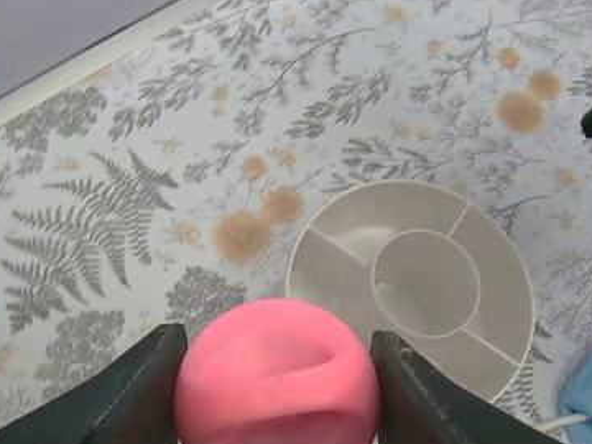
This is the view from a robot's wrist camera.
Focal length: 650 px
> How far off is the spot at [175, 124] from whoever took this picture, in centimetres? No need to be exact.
I'd say 51 centimetres.
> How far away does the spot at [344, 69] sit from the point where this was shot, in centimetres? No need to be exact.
Around 55 centimetres.
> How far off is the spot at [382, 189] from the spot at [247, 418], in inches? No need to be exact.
It's about 12 inches.
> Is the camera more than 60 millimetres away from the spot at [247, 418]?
Yes
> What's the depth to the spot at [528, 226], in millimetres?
Maybe 512 millimetres.
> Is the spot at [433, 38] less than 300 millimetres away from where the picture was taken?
No
